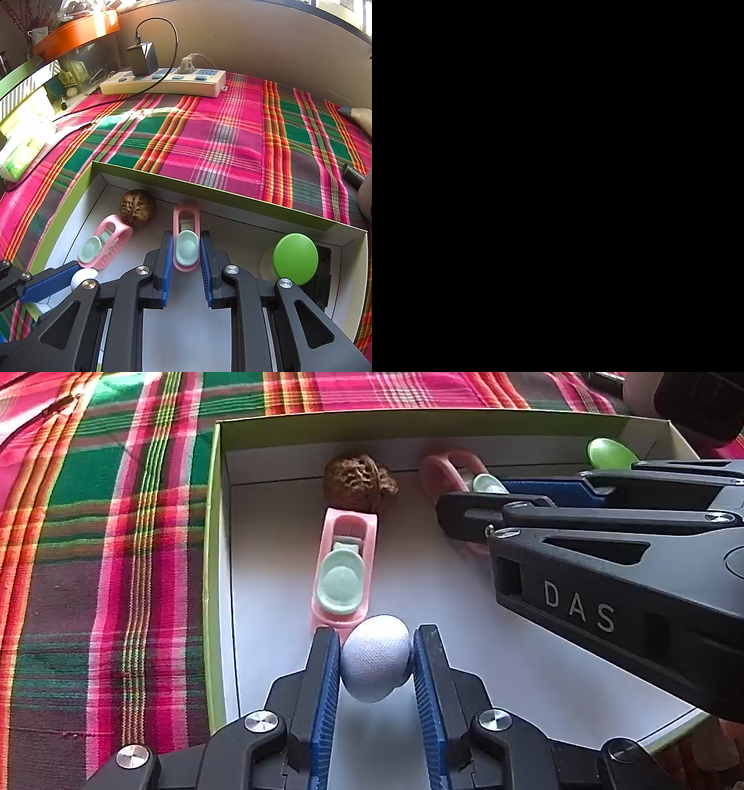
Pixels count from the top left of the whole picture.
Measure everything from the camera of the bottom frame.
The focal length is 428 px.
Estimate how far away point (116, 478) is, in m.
0.173
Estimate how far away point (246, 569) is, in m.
0.151
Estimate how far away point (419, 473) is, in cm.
19.0
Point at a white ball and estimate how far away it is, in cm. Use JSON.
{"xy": [375, 667], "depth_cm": 11.0}
